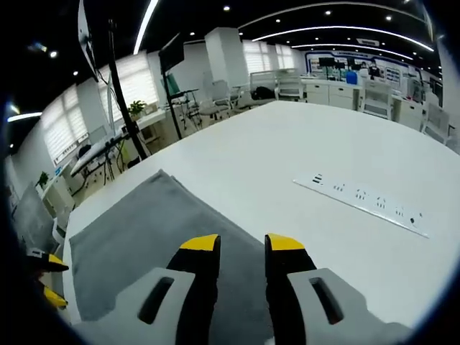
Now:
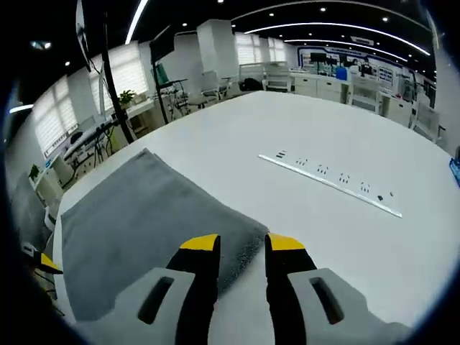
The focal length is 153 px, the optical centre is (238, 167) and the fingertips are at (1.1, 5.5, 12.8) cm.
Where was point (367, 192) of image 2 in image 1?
[399, 215]
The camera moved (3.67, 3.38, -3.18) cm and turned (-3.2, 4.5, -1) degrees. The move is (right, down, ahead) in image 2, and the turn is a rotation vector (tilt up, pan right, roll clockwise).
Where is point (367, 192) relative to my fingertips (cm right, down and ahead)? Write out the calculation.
In image 1: (399, 215)
Lens distortion: too large to triangulate
Depth ≈ 17.6 cm
Right of the camera ≈ 20.8 cm
Down from the camera ≈ 4.1 cm
Offset = (right, down, depth) − fingertips = (20.8, 4.1, 17.6) − (1.1, 5.5, 12.8) = (19.7, -1.4, 4.8) cm
Would closing now pinch that exact spot? no
